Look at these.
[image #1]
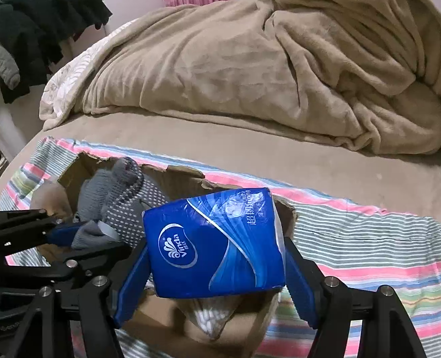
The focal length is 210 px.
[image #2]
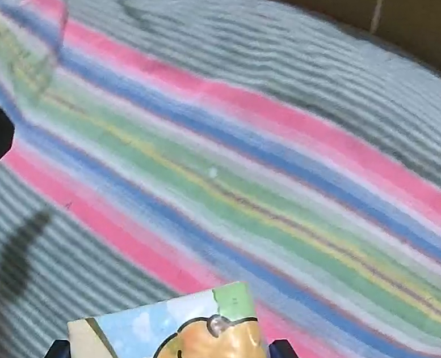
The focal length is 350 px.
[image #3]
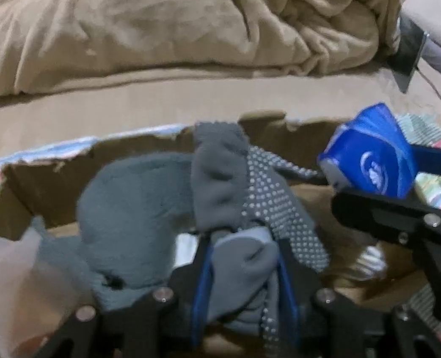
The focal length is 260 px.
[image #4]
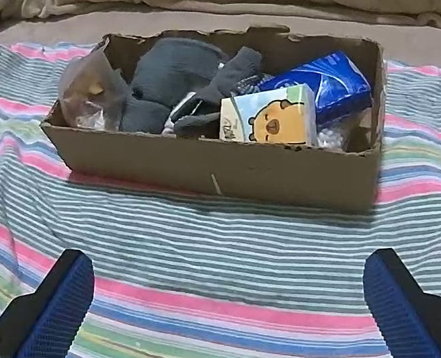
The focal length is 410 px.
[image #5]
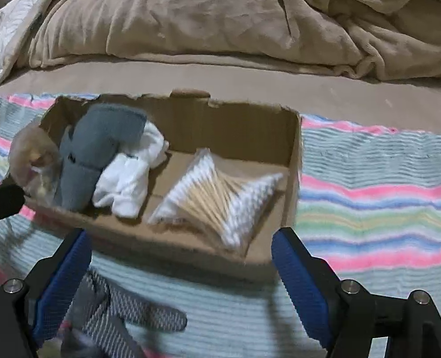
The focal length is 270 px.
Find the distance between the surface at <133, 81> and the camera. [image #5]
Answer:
420 millimeters
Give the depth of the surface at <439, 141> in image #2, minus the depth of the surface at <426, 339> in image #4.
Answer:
55 millimeters
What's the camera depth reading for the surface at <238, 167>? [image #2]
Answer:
146 millimeters
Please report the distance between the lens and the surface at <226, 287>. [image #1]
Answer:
97 millimeters
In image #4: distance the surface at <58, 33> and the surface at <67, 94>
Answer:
362 millimeters
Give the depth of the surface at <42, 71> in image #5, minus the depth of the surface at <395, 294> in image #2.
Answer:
376 millimeters
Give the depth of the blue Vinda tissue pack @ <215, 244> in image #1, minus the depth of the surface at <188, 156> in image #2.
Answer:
-48 millimeters
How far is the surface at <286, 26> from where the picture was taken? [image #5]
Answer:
354 millimeters
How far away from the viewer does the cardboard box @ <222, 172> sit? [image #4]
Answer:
284 millimeters
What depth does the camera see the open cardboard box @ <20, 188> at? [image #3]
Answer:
121 millimeters
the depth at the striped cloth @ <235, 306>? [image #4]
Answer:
267 millimeters
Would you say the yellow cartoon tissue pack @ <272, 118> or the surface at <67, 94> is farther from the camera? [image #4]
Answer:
the surface at <67, 94>
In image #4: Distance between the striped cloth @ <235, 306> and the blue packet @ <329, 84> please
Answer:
168 millimeters
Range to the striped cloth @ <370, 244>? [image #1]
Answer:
177 millimeters
